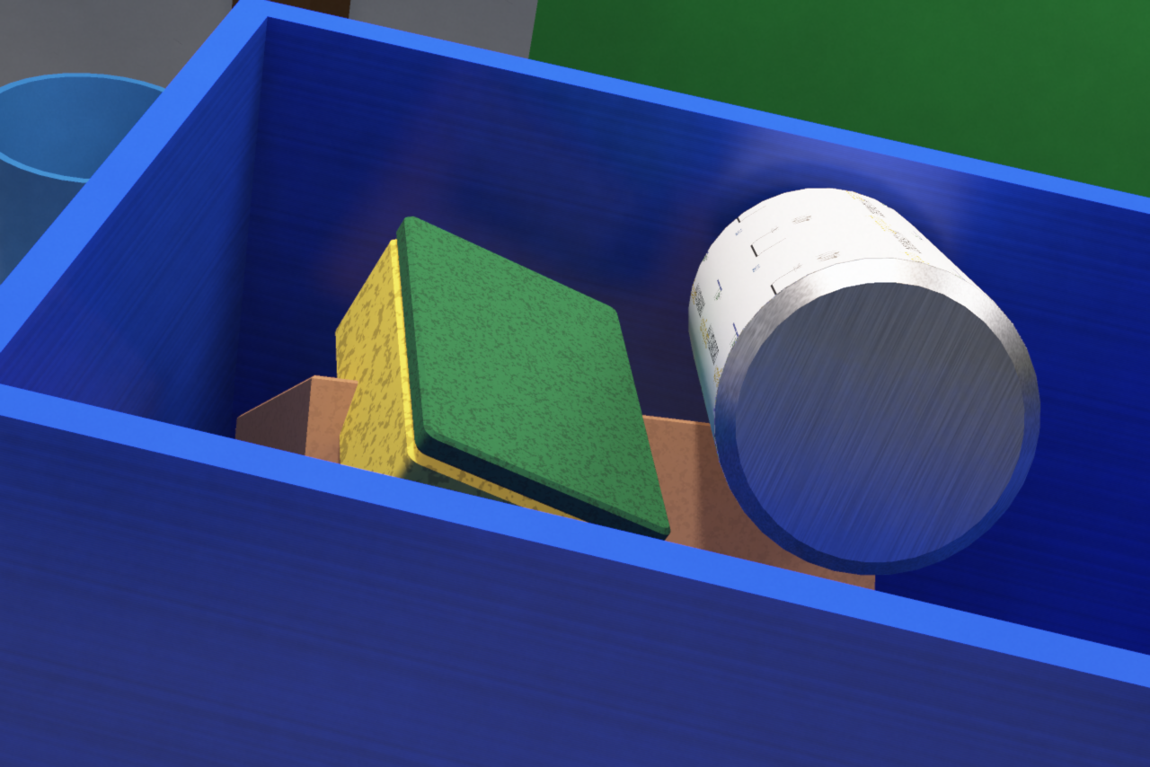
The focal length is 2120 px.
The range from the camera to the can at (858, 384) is 42.3 centimeters.
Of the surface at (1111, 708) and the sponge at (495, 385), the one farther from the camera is the sponge at (495, 385).
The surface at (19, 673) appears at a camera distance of 41.3 centimeters.
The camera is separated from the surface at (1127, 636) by 59.6 centimeters.
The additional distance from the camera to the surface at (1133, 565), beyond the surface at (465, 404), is 13.5 centimeters.
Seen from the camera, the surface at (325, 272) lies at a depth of 57.9 centimeters.
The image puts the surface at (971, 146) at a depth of 101.9 centimeters.
